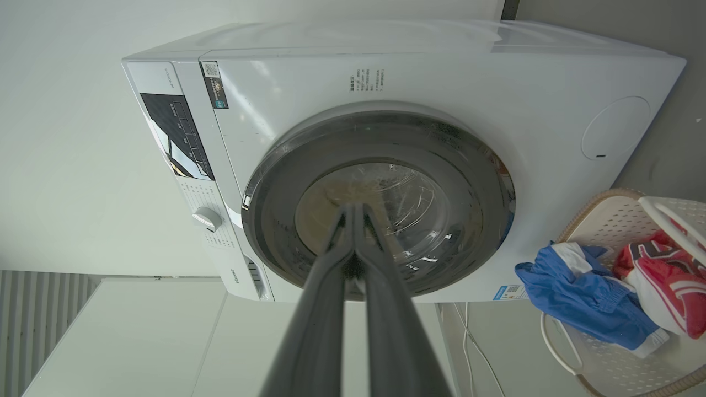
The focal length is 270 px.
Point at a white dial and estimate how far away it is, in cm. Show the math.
Location: (208, 218)
Opposite edges: (197, 208), (219, 227)
Size in pixels = √((219 − 197)² + (227 − 208)²) = 29 px
True size ≈ 5.5 cm
Distance = focal length × true size ÷ size in pixels = 270 × 5.5 ÷ 29 = 51.2 cm
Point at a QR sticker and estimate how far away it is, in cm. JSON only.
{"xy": [215, 85], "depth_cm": 39.0}
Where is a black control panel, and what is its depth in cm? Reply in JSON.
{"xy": [176, 135], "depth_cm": 45.1}
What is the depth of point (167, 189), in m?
1.16
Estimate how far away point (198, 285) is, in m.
1.58
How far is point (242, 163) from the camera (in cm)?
47.0
